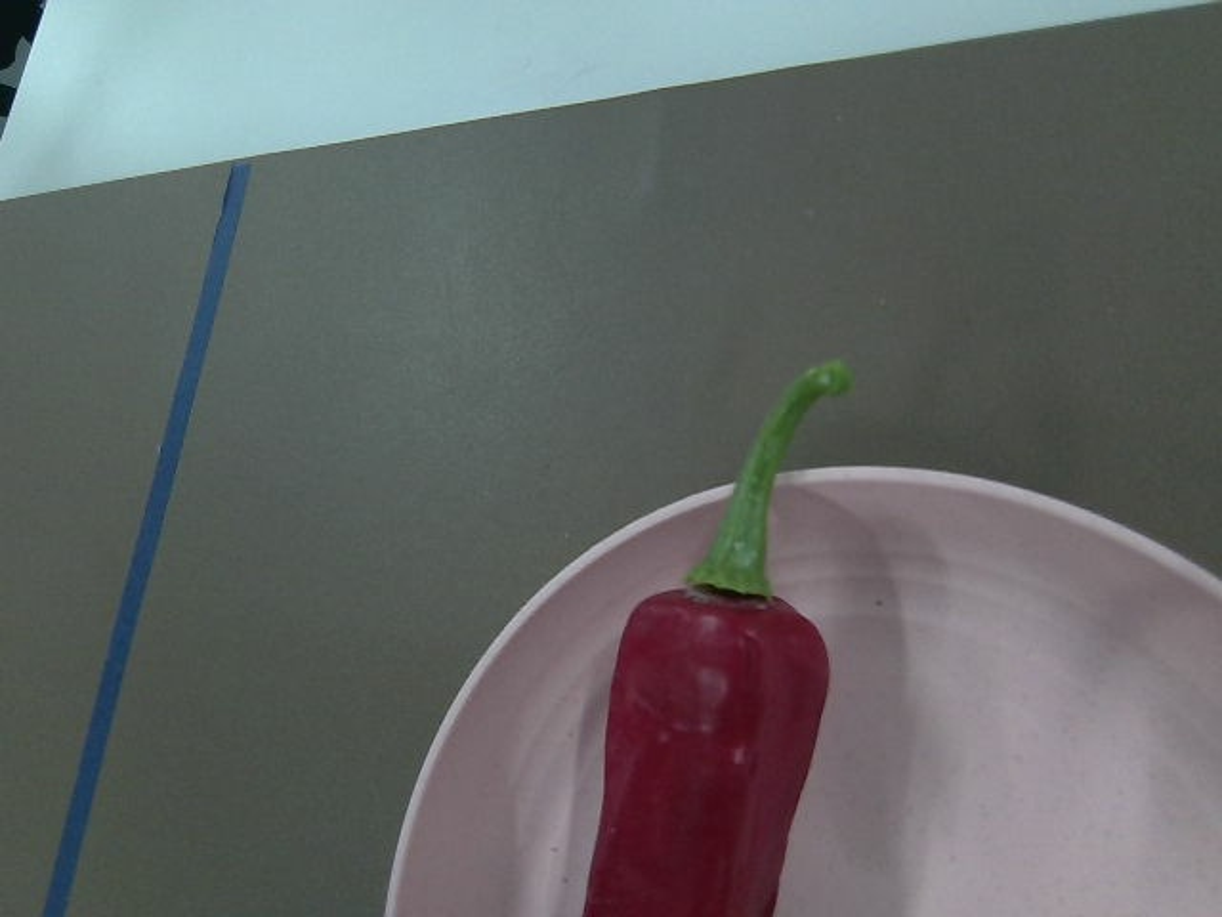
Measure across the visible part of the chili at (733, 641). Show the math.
Actual size ≈ 4.1 cm
Opposite edges: (622, 628), (825, 652)
Apparent size = sqrt((825 - 622)^2 + (652 - 628)^2) = 204 px
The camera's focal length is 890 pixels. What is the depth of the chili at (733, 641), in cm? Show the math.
Depth = focal length * actual size / apparent size = 890 * 4.1 / 204 = 17.9 cm
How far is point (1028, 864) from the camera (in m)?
0.173
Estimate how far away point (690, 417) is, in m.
0.235
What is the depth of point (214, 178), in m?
0.347
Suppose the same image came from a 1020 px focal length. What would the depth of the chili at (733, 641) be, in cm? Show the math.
Depth = focal length * actual size / apparent size = 1020 * 4.1 / 204 = 20.5 cm
